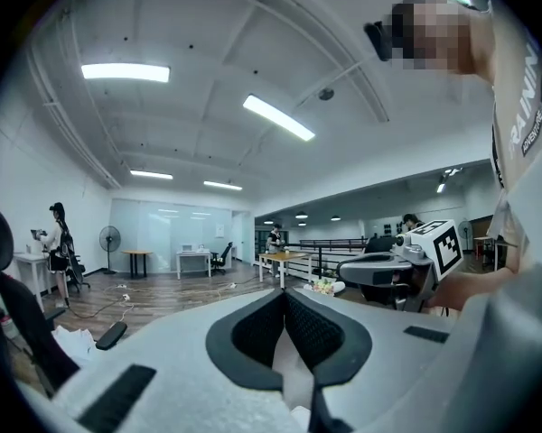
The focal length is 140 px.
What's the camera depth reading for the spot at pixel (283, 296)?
0.09m
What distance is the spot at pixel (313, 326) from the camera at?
0.07m
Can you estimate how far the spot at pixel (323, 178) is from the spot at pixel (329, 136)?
1.05m
